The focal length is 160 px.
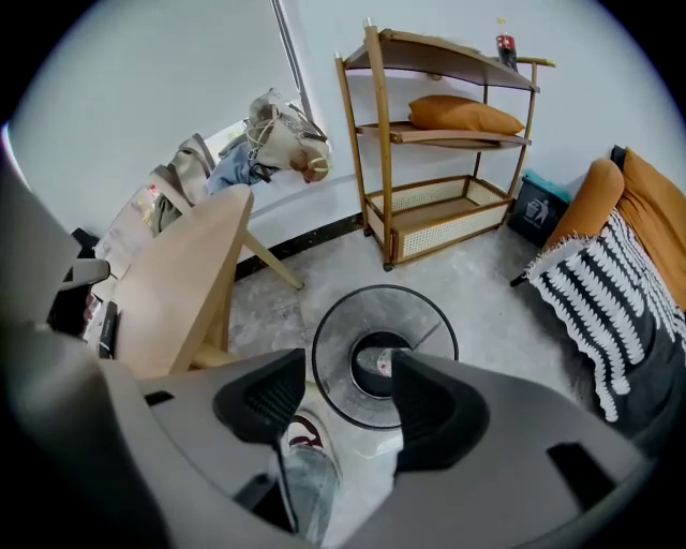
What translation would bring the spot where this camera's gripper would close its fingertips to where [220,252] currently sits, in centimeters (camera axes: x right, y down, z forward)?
(-12.3, -7.6, 3.6)

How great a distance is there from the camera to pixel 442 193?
73.7cm

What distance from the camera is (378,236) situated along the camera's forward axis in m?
0.67

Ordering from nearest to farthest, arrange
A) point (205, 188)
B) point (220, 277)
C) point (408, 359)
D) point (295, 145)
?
point (408, 359) < point (220, 277) < point (295, 145) < point (205, 188)

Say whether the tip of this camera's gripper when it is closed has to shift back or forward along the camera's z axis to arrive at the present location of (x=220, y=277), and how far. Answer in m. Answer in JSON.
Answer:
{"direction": "forward", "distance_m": 0.022}

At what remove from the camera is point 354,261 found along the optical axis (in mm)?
697

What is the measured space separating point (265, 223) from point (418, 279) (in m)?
0.66

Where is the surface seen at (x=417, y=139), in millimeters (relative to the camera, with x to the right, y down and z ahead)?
(155, -293, 275)

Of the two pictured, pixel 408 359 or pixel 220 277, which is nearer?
pixel 408 359

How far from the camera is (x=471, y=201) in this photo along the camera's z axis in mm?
743

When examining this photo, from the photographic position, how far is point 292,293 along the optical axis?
66.2cm

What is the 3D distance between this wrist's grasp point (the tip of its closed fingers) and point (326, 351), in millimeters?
216

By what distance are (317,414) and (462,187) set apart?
1.22 metres

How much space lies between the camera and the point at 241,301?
68.8cm

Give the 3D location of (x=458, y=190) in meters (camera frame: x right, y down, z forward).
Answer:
(0.627, -0.472, 0.741)

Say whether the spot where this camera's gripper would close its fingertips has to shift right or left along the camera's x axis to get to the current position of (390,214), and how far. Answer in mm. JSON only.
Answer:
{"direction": "right", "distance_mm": 137}

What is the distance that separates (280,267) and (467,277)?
2.282 feet

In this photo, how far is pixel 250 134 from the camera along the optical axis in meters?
0.35

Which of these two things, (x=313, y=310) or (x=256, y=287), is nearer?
(x=313, y=310)

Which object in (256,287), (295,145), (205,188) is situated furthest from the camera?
(256,287)

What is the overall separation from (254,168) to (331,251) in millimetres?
466

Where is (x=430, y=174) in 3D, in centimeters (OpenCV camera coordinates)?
(41.4, -49.4, 67.1)

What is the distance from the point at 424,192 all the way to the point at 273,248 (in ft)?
2.58

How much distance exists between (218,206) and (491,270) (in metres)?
0.89

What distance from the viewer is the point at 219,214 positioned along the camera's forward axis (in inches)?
8.39

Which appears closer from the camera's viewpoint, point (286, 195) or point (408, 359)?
point (408, 359)

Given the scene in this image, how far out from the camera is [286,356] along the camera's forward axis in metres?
0.08
